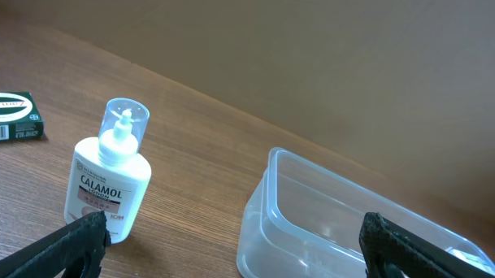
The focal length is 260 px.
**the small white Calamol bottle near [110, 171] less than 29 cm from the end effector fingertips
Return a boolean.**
True

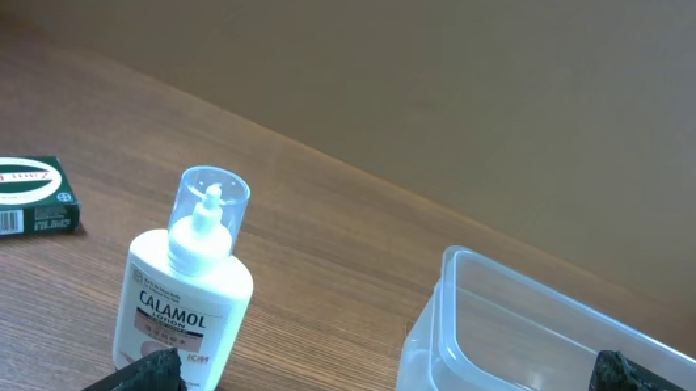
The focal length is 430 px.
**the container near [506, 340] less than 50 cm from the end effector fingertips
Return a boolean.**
True

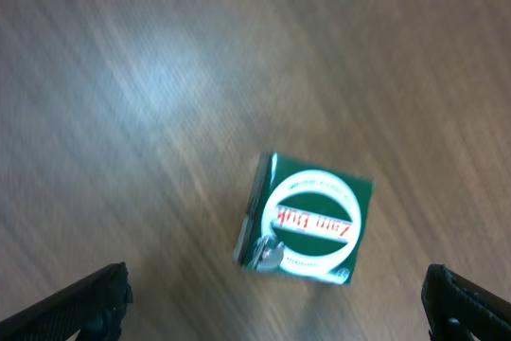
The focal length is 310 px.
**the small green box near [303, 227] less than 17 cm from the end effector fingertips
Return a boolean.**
True

